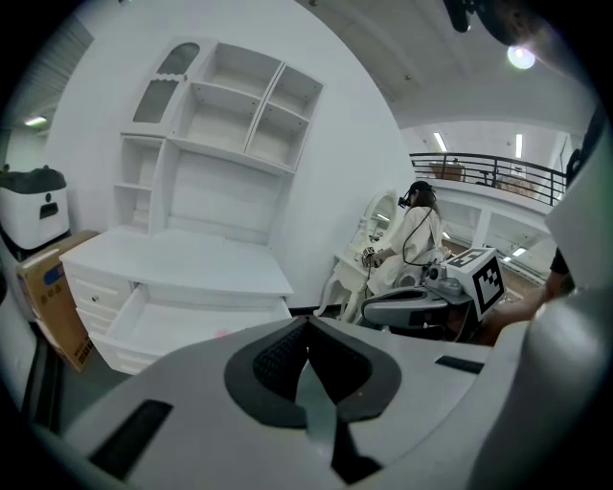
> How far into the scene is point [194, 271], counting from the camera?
0.466 m
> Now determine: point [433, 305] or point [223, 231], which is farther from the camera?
point [223, 231]
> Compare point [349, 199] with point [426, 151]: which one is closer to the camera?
point [349, 199]
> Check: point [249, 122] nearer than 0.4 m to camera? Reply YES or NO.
NO
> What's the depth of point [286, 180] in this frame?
0.869 m
